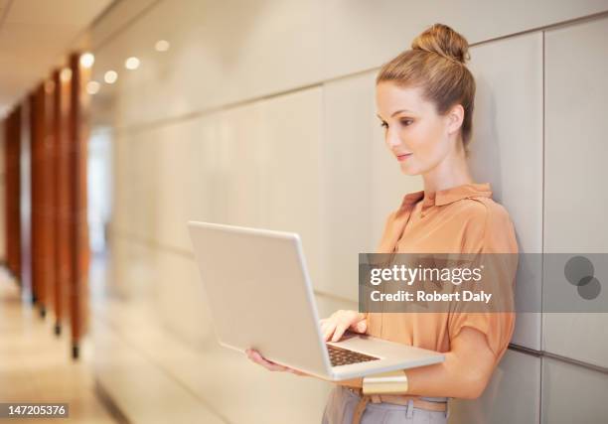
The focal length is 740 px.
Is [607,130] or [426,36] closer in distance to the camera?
[607,130]

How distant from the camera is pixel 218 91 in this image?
3408 mm

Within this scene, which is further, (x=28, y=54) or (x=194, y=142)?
(x=28, y=54)

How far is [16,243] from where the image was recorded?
11508 millimetres

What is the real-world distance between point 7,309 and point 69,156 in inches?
130

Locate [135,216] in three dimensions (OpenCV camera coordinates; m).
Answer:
(-1.11, 0.03, 4.85)

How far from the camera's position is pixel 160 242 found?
430 centimetres

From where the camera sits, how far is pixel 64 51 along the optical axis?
662 centimetres

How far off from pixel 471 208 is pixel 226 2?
78.5 inches

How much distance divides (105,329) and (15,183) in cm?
730

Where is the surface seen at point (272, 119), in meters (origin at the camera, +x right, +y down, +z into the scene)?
(-0.12, -0.37, 2.92)

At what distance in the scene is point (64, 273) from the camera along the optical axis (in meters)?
7.50

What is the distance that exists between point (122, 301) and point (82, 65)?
8.84ft

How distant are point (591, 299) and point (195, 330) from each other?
2.50m

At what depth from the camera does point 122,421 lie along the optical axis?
4.72m

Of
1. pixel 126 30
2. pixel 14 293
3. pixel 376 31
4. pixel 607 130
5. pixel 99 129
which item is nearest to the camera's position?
pixel 607 130

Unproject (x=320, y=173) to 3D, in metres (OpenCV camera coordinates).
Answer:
(0.06, -0.14, 2.58)

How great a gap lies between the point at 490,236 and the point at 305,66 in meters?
1.28

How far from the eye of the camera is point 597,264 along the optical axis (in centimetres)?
148

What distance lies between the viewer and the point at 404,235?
1806mm

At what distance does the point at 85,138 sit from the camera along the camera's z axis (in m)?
6.84

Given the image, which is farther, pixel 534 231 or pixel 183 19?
pixel 183 19

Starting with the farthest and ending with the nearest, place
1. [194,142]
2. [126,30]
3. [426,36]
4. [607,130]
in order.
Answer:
[126,30] > [194,142] > [426,36] > [607,130]
